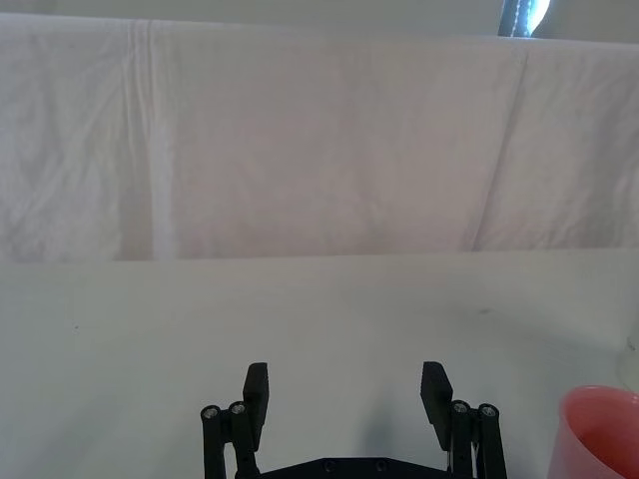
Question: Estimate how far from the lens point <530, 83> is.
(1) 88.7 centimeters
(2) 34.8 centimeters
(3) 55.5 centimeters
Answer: (3) 55.5 centimeters

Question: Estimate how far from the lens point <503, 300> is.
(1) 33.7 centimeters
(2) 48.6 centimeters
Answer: (2) 48.6 centimeters

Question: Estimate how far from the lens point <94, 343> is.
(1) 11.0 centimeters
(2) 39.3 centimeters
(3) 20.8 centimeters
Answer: (2) 39.3 centimeters

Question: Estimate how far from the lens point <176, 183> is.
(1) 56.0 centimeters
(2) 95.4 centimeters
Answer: (1) 56.0 centimeters

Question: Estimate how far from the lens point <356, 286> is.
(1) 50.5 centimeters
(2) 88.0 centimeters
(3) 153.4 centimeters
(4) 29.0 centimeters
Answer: (1) 50.5 centimeters

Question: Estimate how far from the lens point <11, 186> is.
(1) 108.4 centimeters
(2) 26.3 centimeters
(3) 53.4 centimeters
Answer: (3) 53.4 centimeters

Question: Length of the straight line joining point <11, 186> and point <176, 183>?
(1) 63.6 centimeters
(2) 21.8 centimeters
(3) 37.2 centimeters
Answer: (2) 21.8 centimeters

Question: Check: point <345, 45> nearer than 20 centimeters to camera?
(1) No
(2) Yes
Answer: (1) No

